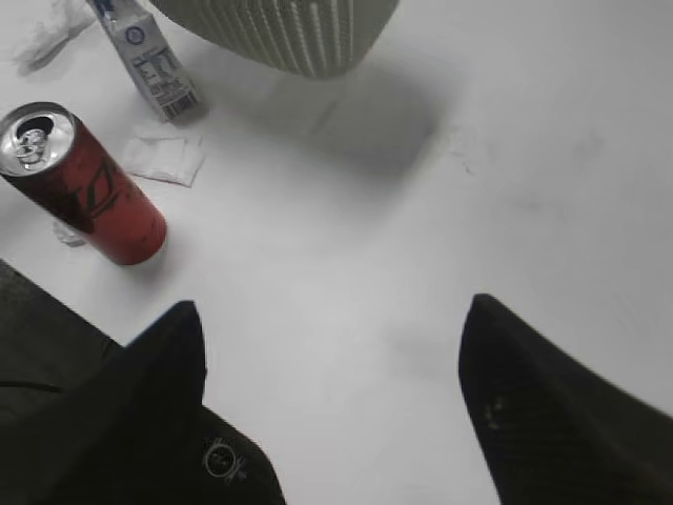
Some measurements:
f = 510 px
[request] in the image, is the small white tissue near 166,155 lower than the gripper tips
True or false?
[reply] False
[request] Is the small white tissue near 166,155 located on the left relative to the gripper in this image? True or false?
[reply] True
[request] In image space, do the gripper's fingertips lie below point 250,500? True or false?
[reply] False
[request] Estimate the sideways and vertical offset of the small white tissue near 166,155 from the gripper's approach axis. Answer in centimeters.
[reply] 14.2 left / 5.4 down
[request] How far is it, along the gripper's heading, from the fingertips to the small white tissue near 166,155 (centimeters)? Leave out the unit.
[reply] 35.2
